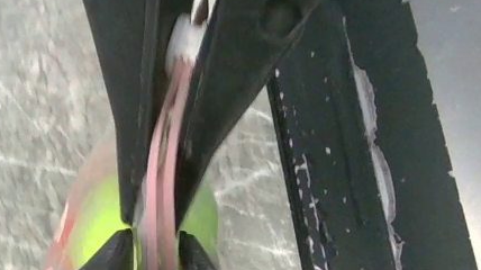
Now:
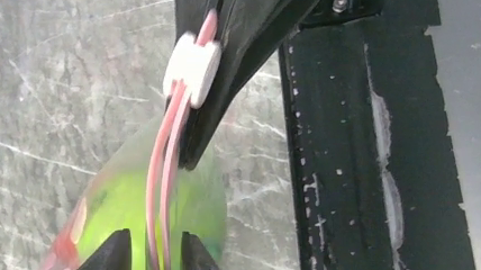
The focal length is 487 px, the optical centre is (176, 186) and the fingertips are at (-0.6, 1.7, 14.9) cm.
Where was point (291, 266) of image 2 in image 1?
[289, 248]
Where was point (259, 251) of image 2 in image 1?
[255, 236]
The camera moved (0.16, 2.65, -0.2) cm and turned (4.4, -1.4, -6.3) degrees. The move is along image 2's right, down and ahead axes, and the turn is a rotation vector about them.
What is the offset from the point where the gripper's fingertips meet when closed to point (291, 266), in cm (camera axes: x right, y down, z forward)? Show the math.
Same point in image 1: (289, 248)
Lens distortion: small
With the camera's turn undone = (289, 248) rotated by (-4.4, 1.4, 6.3) degrees = (294, 300)
Shift in y = 300 − 266 = 34 px
Pixels from centre = 300 − 186 = 114 px
Depth = (focal length × move down − pixels from centre × move ahead) / shift = (487 × 2.65 − 114 × (-0.2)) / 34 = (1290.55 − (-22.8)) / 34 = 1313.35 / 34 = 38.6 cm
Right of the camera = (x − centre x) × depth / focal length = (291 − 176) × 38.6 / 487 = 9.1 cm
Down from the camera = (y − centre y) × depth / focal length = (266 − 186) × 38.6 / 487 = 6.3 cm
From the fingertips = (right, down, depth) − fingertips = (9.1, 6.3, 38.6) − (-0.6, 1.7, 14.9) = (9.7, 4.6, 23.7) cm
Would closing now pinch that exact spot? no
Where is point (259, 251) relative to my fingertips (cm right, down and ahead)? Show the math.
Same point in image 1: (255, 236)
Lens distortion: small
With the camera's turn undone = (255, 236) rotated by (-4.4, 1.4, 6.3) degrees = (260, 284)
Shift in y = 284 − 251 = 33 px
Pixels from centre = 284 − 186 = 98 px
Depth = (focal length × move down − pixels from centre × move ahead) / shift = (487 × 2.65 − 98 × (-0.2)) / 33 = (1290.55 − (-19.6)) / 33 = 1310.15 / 33 = 39.7 cm
Right of the camera = (x − centre x) × depth / focal length = (259 − 176) × 39.7 / 487 = 6.8 cm
Down from the camera = (y − centre y) × depth / focal length = (251 − 186) × 39.7 / 487 = 5.3 cm
From the fingertips = (right, down, depth) − fingertips = (6.8, 5.3, 39.7) − (-0.6, 1.7, 14.9) = (7.4, 3.6, 24.8) cm
Would closing now pinch that exact spot? no
